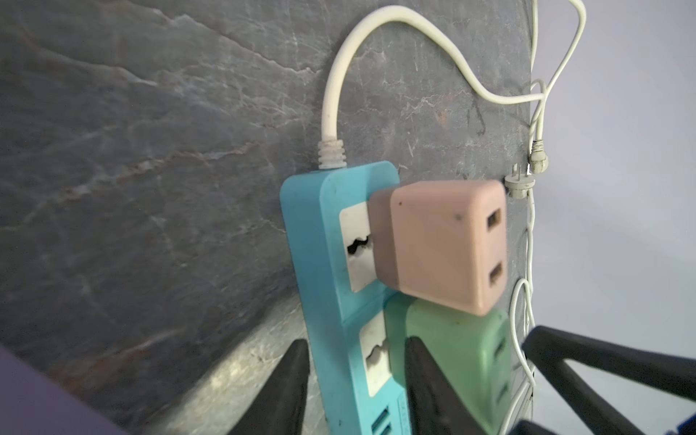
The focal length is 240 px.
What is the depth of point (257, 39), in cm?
10.1
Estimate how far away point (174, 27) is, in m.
0.083
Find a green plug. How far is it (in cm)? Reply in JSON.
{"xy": [467, 342], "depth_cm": 8.6}
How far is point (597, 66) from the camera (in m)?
0.397
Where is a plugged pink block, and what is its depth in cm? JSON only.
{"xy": [436, 222], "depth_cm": 8.1}
